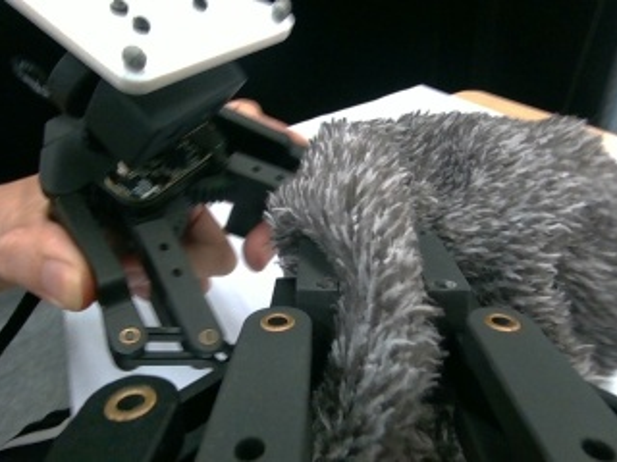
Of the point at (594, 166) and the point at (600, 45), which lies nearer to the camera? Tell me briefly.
The point at (594, 166) is closer to the camera.

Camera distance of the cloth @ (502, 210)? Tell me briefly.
The depth is 10.2 centimetres.

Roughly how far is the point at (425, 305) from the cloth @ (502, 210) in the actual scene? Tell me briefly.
The distance is about 4.4 centimetres.

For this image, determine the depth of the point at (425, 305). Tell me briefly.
Estimated at 7.2 centimetres.

